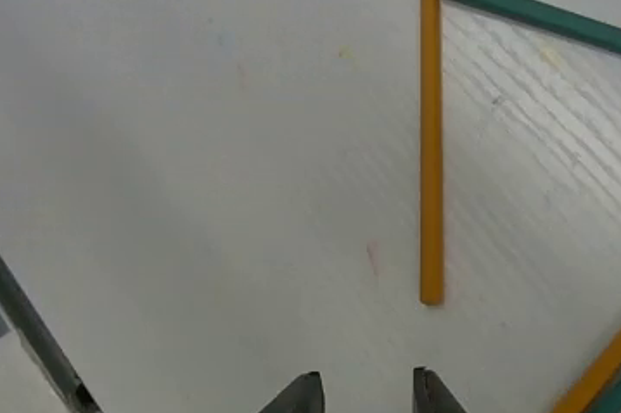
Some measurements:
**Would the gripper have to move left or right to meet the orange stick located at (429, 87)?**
right

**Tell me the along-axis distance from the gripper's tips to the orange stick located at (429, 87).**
116 mm

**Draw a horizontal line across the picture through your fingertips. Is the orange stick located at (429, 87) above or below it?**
above

